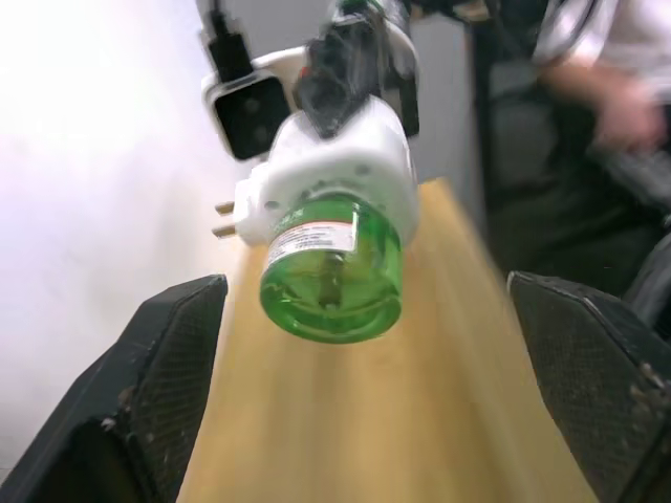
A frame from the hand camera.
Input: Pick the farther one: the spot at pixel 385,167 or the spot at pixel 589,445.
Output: spot at pixel 385,167
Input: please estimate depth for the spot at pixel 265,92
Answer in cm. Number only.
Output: 22.3
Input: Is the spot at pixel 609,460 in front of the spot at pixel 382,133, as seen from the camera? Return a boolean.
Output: true
